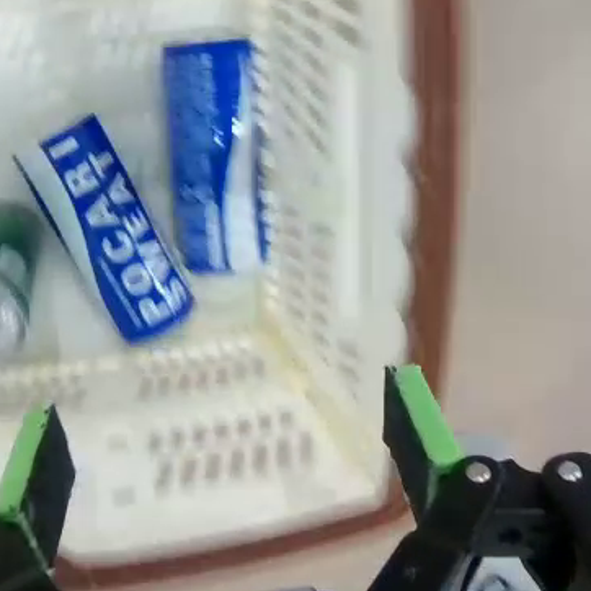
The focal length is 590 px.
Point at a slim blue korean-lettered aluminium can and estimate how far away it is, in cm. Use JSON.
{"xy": [77, 177], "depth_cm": 30.8}
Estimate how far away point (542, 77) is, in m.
0.399
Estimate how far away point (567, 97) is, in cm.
40.9
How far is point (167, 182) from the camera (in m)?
0.366
